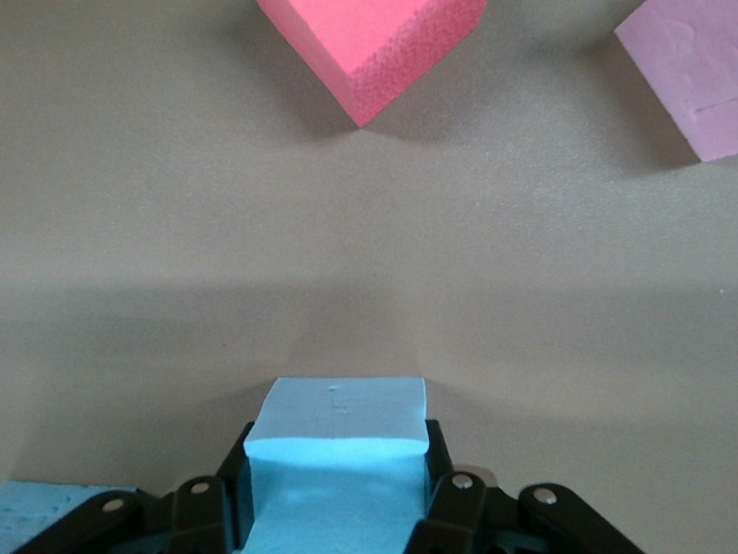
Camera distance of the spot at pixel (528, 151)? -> 0.175 meters
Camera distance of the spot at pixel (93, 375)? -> 0.191 meters
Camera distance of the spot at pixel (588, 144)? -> 0.173 meters
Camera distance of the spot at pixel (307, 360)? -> 0.186 meters
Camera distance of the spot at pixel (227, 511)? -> 0.109 meters
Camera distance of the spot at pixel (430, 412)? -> 0.184 meters
